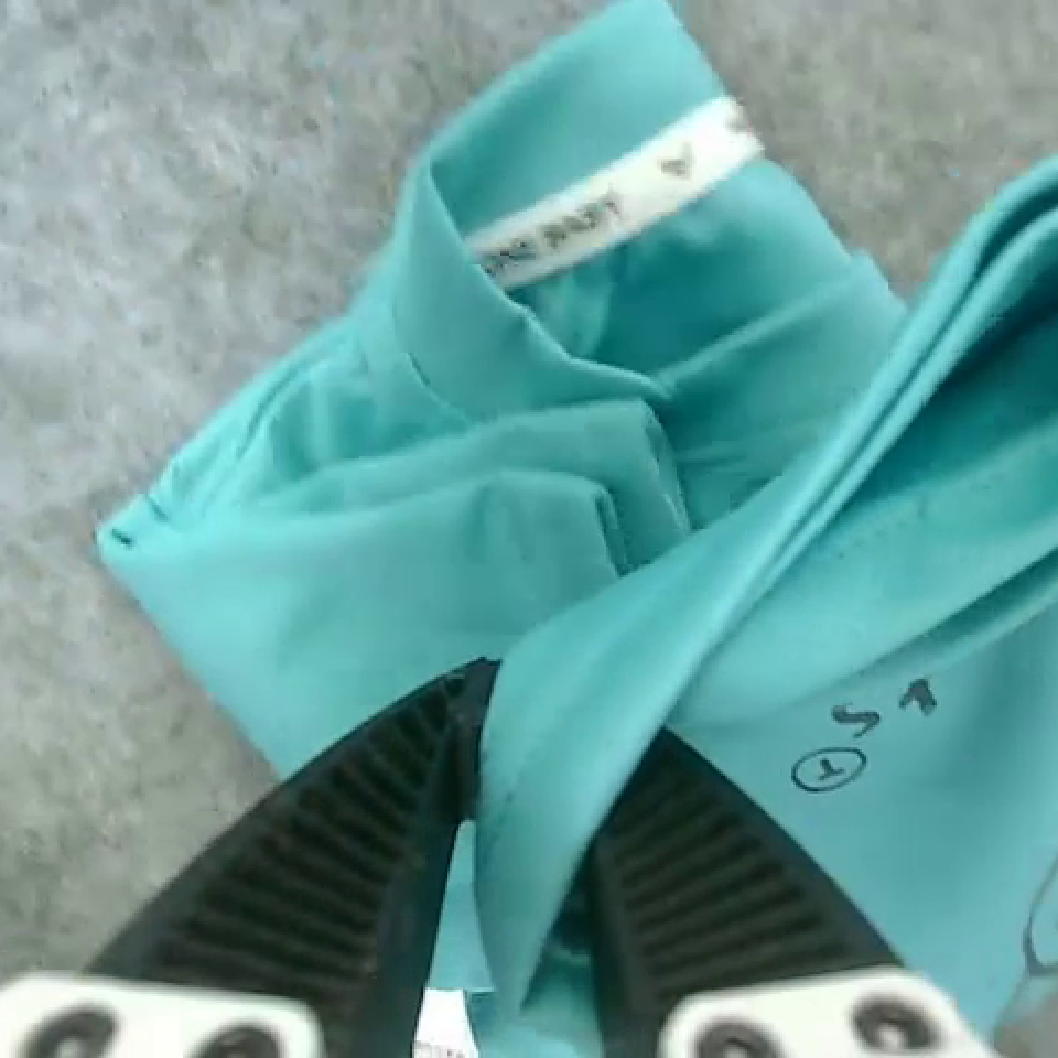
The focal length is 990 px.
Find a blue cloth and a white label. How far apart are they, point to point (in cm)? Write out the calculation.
Blue cloth: at (563, 452), depth ≈ 15.9 cm
White label: at (646, 186), depth ≈ 15.5 cm
Gap across the image ≈ 4.3 cm
Depth gap = 15.9 − 15.5 = 0.4 cm
Straight-line distance = √(gap across the image² + depth gap²) = √(4.3² + 0.4²) = 4.3 cm
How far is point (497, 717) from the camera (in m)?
0.123
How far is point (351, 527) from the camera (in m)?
0.158
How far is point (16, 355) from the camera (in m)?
0.167
